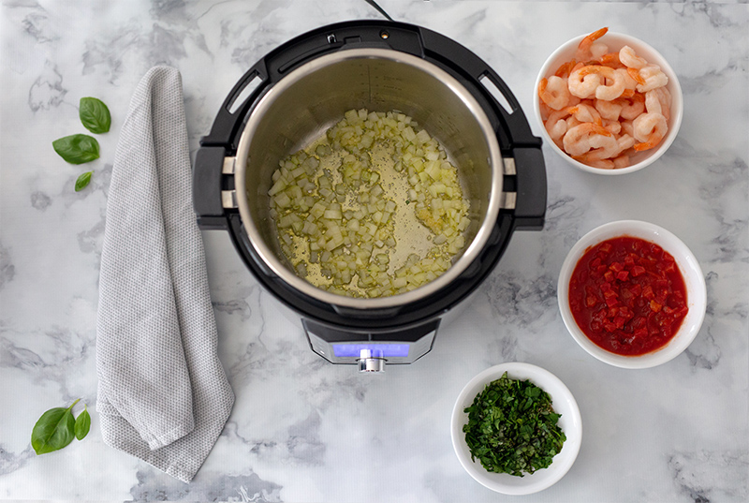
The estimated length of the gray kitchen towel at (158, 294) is four hundred twenty-eight millimetres.
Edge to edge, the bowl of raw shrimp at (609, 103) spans one hundred fifty-five millimetres.
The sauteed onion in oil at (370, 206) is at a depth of nine hundred one millimetres.
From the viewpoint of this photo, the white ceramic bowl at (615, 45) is eight hundred eighty-three millimetres away.
